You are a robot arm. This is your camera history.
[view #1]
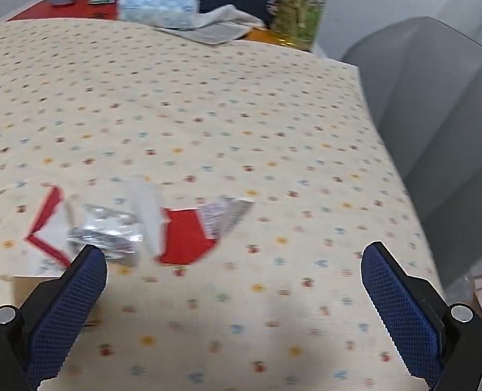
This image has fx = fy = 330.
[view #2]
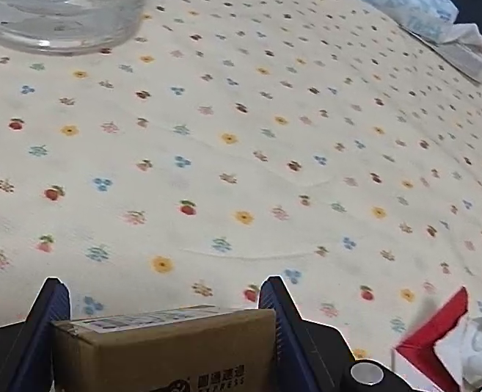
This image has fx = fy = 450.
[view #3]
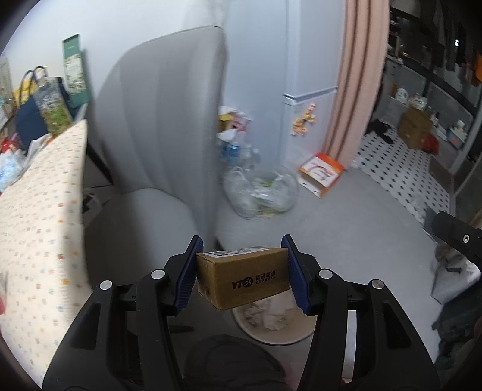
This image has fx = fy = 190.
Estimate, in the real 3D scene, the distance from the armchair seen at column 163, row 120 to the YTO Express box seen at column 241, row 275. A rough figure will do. 0.42 m
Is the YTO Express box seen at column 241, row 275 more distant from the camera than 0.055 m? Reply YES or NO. YES
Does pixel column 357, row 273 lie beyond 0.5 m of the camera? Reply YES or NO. YES
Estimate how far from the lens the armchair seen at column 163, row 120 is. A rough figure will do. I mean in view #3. 0.39 m
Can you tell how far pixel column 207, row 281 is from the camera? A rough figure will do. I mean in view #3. 0.08 m
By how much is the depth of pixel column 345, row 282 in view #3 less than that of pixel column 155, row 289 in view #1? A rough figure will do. 0.13 m
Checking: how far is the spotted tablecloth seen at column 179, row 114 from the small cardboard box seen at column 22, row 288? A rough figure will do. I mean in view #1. 0.25 m
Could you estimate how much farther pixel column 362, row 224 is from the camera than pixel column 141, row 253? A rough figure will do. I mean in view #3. 0.49 m
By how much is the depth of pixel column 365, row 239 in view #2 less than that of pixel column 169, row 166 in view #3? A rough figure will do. 0.25 m
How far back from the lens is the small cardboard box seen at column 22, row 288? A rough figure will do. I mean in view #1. 0.13 m
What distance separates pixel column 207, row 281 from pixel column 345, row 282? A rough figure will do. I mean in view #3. 0.07 m
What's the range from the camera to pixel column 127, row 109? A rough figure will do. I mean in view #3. 0.42 m
